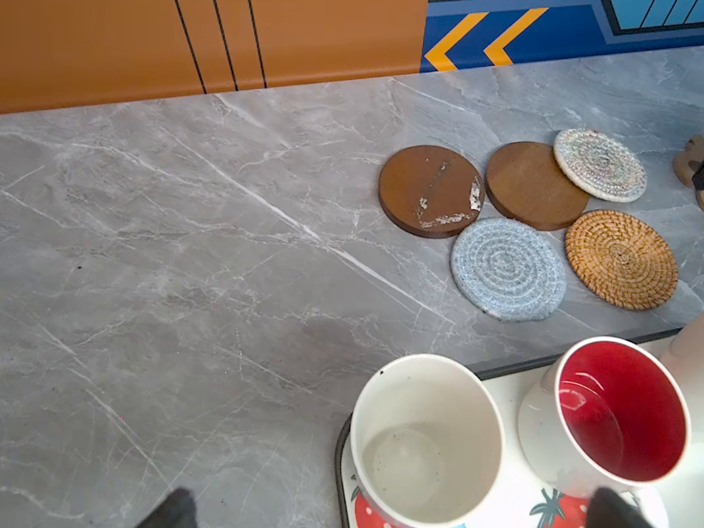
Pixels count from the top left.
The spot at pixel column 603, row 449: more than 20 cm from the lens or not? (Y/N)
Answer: Y
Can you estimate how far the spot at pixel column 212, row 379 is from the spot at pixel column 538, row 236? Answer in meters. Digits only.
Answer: 0.319
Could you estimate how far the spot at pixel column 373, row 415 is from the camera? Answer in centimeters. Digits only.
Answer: 27.0
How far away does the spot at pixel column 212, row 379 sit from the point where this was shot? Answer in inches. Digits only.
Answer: 14.3
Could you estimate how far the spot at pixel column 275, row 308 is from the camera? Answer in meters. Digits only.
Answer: 0.392
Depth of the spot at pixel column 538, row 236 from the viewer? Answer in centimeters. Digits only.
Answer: 42.1
